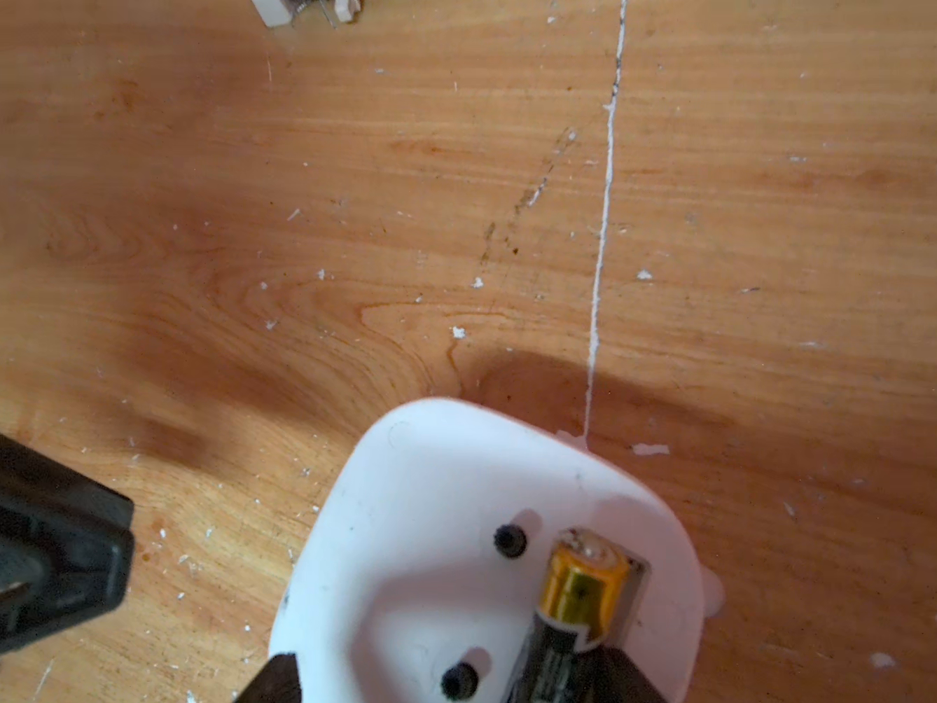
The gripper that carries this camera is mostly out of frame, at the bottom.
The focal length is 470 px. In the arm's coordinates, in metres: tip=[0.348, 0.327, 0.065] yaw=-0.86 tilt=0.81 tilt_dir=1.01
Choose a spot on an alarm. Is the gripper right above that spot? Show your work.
Alarm: at (432, 523)
Where the gripper would land: (458, 675)
Gap right in the image ~ -0.006 m
Gap up in the image ~ 0.029 m
Image right, in the arm's axes = (cos(yaw), sin(yaw)) = (cos(-0.86), sin(-0.86)) = (0.652, -0.758)
Image up, in the arm's axes = (-sin(yaw), cos(yaw)) = (0.758, 0.652)
Move = gap right * image right + gap up * image up = -0.006 * (0.652, -0.758) + 0.029 * (0.758, 0.652) = (0.018, 0.023) m
Goal = tip + move = (0.348, 0.327) + (0.018, 0.023) = (0.366, 0.350) m
Length of the move = sqrt(0.018**2 + 0.023**2) = 0.029 m
Lined up (within 0.02 m)? 0.029 >= 0.02, so no
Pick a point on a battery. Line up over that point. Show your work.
Battery: at (562, 655)
Where the gripper would land: (458, 675)
Gap right in the image ~ 0.022 m
Gap up in the image ~ 0.005 m
Image right, in the arm's axes = (cos(yaw), sin(yaw)) = (cos(-0.86), sin(-0.86)) = (0.652, -0.758)
Image up, in the arm's axes = (-sin(yaw), cos(yaw)) = (0.758, 0.652)
Move = gap right * image right + gap up * image up = 0.022 * (0.652, -0.758) + 0.005 * (0.758, 0.652) = (0.018, -0.013) m
Goal = tip + move = (0.348, 0.327) + (0.018, -0.013) = (0.366, 0.314) m
Length of the move = sqrt(0.018**2 + (-0.013)**2) = 0.022 m
Lined up to begin with (within 0.02 m)? 0.022 >= 0.02, so no
